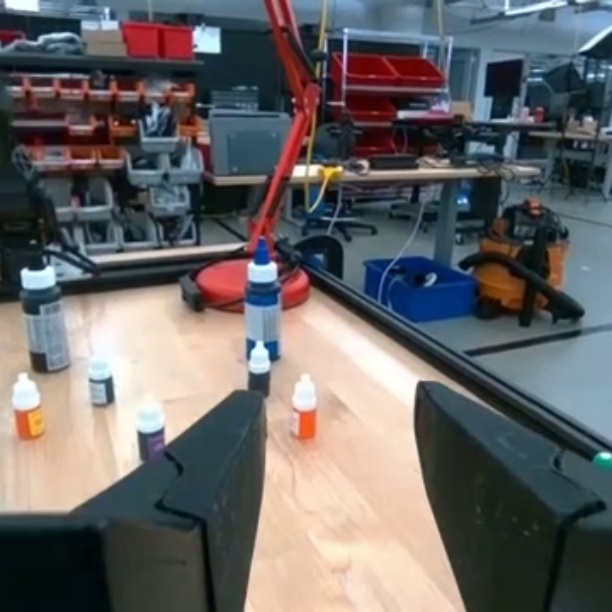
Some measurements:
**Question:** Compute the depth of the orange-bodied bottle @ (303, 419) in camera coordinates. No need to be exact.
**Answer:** 41 centimeters.

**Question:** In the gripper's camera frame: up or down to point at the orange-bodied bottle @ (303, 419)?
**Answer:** Down.

